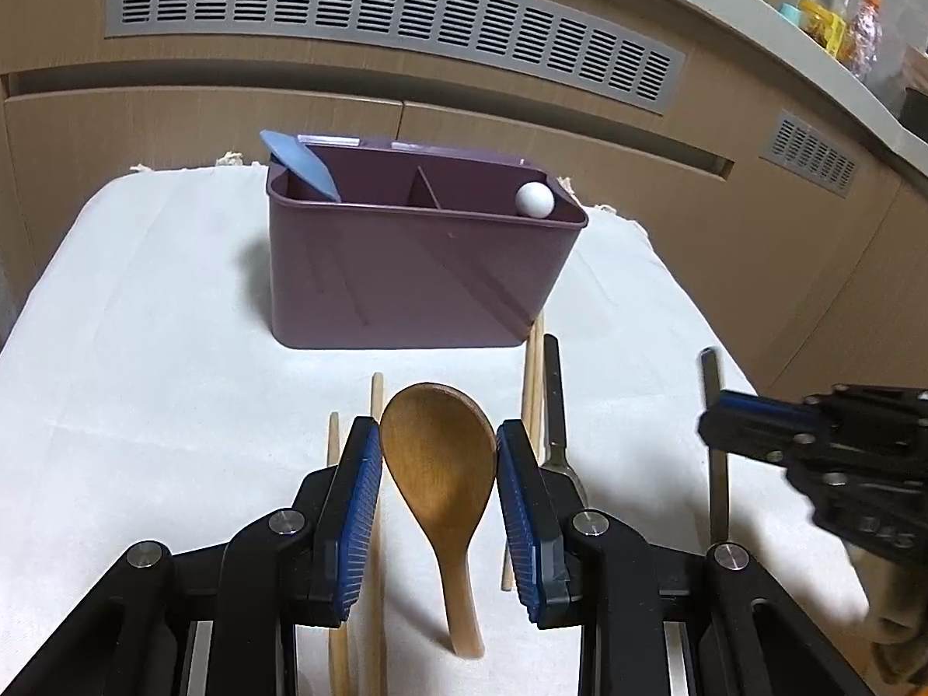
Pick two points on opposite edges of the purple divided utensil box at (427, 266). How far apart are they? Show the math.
Real size ≈ 13.1 cm
Edges: (427, 146), (427, 348)
Apparent size = 348 - 146 = 202 px
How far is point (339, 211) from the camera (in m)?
0.230
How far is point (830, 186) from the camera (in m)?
0.579
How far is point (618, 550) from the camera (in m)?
0.069
